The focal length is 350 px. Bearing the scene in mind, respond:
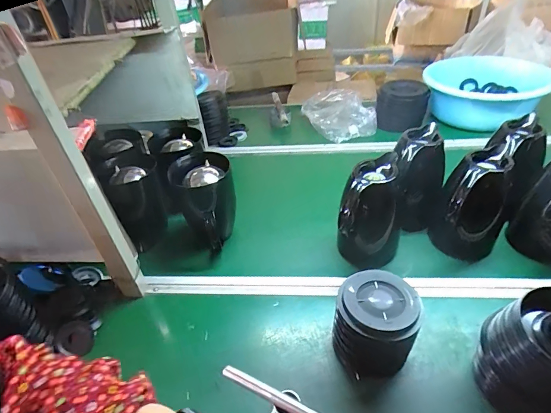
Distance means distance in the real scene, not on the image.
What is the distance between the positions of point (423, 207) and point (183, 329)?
57.1 centimetres

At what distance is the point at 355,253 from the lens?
2.407ft

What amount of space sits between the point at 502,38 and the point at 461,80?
748 millimetres

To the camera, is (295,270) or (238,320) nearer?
(238,320)

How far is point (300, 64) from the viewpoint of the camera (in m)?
1.862

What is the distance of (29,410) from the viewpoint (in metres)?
0.304

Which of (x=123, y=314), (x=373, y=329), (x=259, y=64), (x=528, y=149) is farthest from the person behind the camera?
(x=259, y=64)

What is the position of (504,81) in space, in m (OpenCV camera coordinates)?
(0.812, -0.442, 1.262)

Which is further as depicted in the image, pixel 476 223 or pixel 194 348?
pixel 476 223

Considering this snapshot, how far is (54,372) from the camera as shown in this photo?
325mm

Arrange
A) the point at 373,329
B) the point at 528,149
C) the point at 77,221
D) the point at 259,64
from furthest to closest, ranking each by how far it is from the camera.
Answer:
the point at 259,64 → the point at 528,149 → the point at 77,221 → the point at 373,329

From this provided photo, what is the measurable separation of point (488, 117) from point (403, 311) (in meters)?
0.897

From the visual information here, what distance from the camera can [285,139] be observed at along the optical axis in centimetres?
126.2

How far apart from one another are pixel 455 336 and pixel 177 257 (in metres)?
0.568

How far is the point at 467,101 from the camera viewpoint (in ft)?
3.700

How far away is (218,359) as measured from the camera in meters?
0.587

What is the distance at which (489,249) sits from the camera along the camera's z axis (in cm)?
72.9

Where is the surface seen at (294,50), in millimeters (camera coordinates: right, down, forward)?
(92, -762, 1746)

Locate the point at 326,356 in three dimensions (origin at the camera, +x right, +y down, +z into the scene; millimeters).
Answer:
(86, 251, 572)

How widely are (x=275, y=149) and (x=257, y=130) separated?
140mm

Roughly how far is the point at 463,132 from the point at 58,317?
1229 millimetres

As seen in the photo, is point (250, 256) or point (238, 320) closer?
point (238, 320)

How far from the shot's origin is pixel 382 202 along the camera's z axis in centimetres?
70.2
